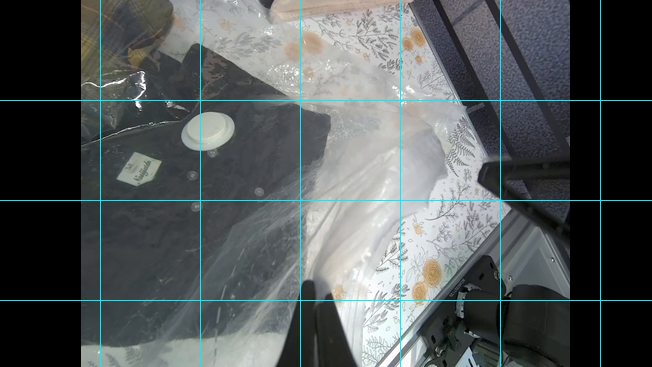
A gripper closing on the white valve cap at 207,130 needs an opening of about 6 centimeters.
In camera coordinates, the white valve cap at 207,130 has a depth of 26 centimeters.
